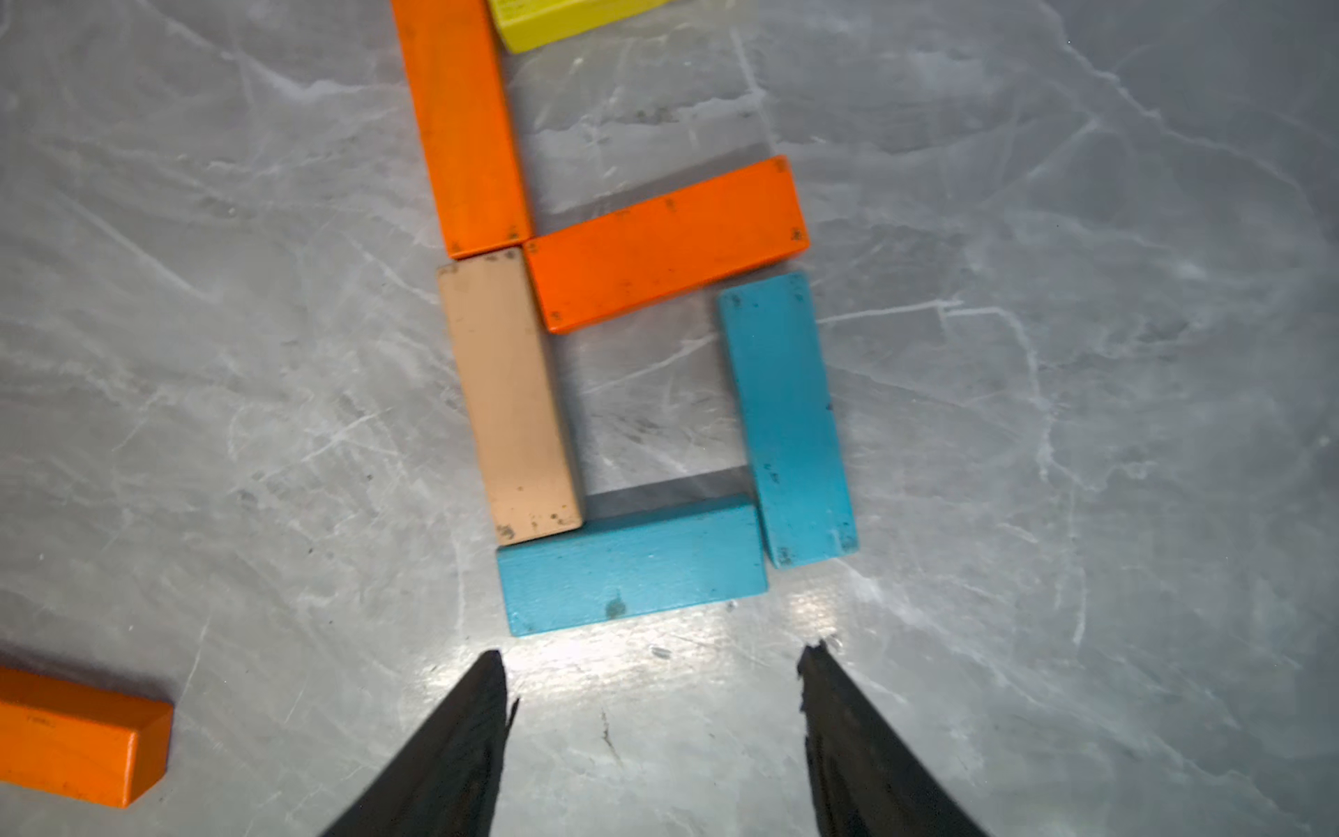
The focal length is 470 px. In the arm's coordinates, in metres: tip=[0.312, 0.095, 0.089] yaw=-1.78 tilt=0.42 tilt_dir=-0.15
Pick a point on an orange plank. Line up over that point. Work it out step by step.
Orange plank: pixel (727, 224)
Going straight down, the gripper lands at: (663, 560)
Offset right in the picture ≈ 0.021 m
Offset up in the picture ≈ 0.104 m
Picture right, in the arm's axes = (cos(yaw), sin(yaw)) = (cos(-1.78), sin(-1.78)) = (-0.208, -0.978)
Picture up, in the arm's axes = (-sin(yaw), cos(yaw)) = (0.978, -0.208)
Move = offset right * picture right + offset up * picture up = 0.021 * (-0.208, -0.978) + 0.104 * (0.978, -0.208) = (0.097, -0.042) m
New position = tip + move = (0.312, 0.095) + (0.097, -0.042) = (0.409, 0.053) m
Length of the move = sqrt(0.097^2 + (-0.042)^2) = 0.106 m
Lined up already (within 0.02 m)? 0.106 >= 0.02, so no
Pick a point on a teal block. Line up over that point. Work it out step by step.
Teal block: pixel (648, 562)
Going straight down, the gripper lands at: (663, 560)
Offset right in the picture ≈ -0.005 m
Offset up in the picture ≈ -0.001 m
Picture right, in the arm's axes = (cos(yaw), sin(yaw)) = (cos(-1.78), sin(-1.78)) = (-0.208, -0.978)
Picture up, in the arm's axes = (-sin(yaw), cos(yaw)) = (0.978, -0.208)
Move = offset right * picture right + offset up * picture up = -0.005 * (-0.208, -0.978) + (-0.001) * (0.978, -0.208) = (0.000, 0.005) m
New position = tip + move = (0.312, 0.095) + (0.000, 0.005) = (0.312, 0.100) m
Length of the move = sqrt(0.000^2 + 0.005^2) = 0.005 m
Lined up already (within 0.02 m)? 0.005 < 0.02, so yes
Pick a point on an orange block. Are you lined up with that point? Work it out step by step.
Orange block: pixel (118, 730)
Going straight down, the gripper lands at: (663, 560)
Offset right in the picture ≈ -0.193 m
Offset up in the picture ≈ -0.062 m
Picture right, in the arm's axes = (cos(yaw), sin(yaw)) = (cos(-1.78), sin(-1.78)) = (-0.208, -0.978)
Picture up, in the arm's axes = (-sin(yaw), cos(yaw)) = (0.978, -0.208)
Move = offset right * picture right + offset up * picture up = -0.193 * (-0.208, -0.978) + (-0.062) * (0.978, -0.208) = (-0.020, 0.202) m
New position = tip + move = (0.312, 0.095) + (-0.020, 0.202) = (0.292, 0.297) m
Length of the move = sqrt((-0.020)^2 + 0.202^2) = 0.203 m
Lined up (within 0.02 m)? 0.203 >= 0.02, so no
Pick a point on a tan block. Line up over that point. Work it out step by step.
Tan block: pixel (504, 361)
Going straight down, the gripper lands at: (663, 560)
Offset right in the picture ≈ -0.053 m
Offset up in the picture ≈ 0.062 m
Picture right, in the arm's axes = (cos(yaw), sin(yaw)) = (cos(-1.78), sin(-1.78)) = (-0.208, -0.978)
Picture up, in the arm's axes = (-sin(yaw), cos(yaw)) = (0.978, -0.208)
Move = offset right * picture right + offset up * picture up = -0.053 * (-0.208, -0.978) + 0.062 * (0.978, -0.208) = (0.072, 0.039) m
New position = tip + move = (0.312, 0.095) + (0.072, 0.039) = (0.384, 0.134) m
Length of the move = sqrt(0.072^2 + 0.039^2) = 0.082 m
Lined up already (within 0.02 m)? 0.082 >= 0.02, so no
